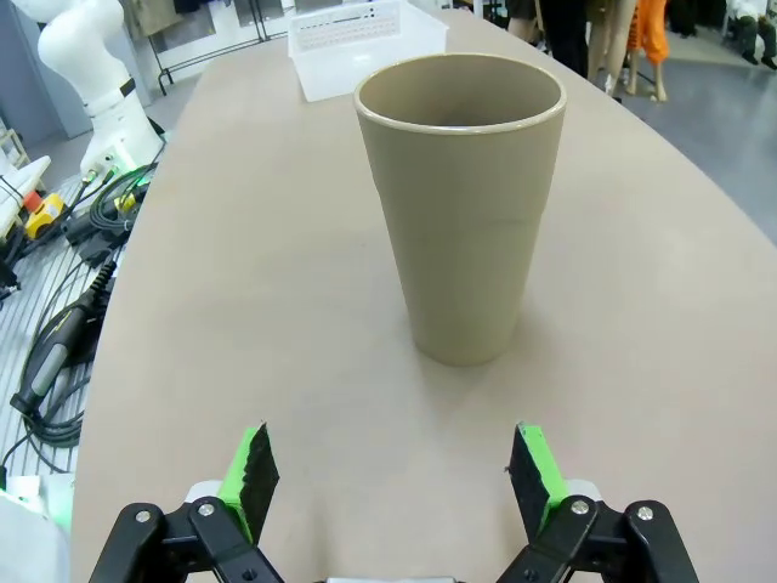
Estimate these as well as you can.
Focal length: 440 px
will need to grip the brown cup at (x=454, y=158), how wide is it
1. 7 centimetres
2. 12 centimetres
1
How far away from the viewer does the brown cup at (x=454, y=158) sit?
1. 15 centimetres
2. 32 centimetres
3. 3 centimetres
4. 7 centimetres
1
